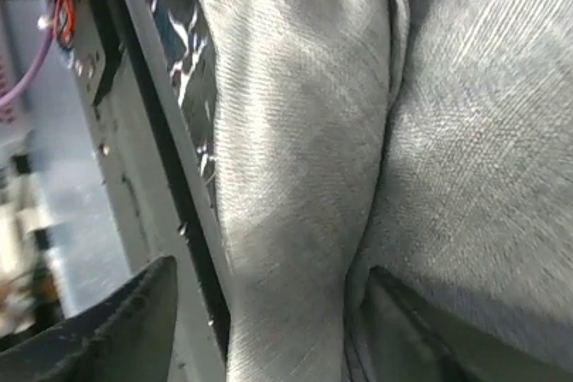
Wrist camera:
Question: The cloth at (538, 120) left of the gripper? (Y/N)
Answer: N

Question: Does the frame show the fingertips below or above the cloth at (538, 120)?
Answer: below

